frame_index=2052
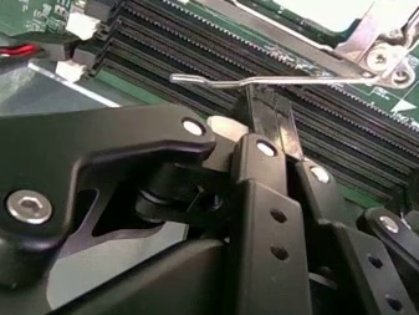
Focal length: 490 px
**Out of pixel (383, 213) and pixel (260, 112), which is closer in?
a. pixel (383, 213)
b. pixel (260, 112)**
a

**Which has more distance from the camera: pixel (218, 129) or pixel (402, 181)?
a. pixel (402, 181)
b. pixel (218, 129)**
a

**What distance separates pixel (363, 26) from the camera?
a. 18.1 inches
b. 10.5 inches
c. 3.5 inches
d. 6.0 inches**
d

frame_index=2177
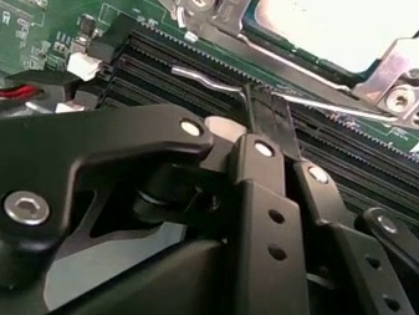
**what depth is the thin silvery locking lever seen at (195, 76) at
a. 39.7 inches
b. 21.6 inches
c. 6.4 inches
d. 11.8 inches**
c

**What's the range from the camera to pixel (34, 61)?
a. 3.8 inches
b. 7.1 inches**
b

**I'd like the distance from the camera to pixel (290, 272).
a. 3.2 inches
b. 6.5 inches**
a

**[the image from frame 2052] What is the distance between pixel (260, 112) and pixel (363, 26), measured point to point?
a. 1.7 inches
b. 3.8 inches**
a

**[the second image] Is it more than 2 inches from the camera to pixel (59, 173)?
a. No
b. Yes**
b

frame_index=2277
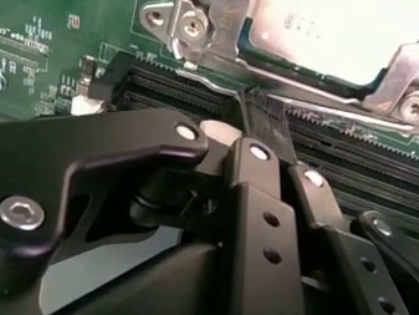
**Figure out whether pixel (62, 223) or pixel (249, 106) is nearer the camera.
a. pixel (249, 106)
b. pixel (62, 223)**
b

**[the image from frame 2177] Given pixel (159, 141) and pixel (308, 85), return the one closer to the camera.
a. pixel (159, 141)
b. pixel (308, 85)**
a

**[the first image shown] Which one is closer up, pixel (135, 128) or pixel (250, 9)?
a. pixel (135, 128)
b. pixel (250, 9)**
a

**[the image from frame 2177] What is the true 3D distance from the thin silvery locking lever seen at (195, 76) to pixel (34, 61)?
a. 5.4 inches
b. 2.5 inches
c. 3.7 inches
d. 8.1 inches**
b

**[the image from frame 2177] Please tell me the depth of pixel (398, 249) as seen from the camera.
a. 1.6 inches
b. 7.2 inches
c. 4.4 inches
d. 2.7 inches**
c

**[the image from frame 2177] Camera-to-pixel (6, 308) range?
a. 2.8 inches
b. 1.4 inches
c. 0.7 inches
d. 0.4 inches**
a

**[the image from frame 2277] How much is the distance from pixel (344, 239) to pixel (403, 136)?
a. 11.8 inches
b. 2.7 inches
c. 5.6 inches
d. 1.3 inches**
b

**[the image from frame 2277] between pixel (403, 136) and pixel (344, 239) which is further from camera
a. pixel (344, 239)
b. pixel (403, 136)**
b

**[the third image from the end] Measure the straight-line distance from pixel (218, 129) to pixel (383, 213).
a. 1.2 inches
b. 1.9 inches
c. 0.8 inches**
b

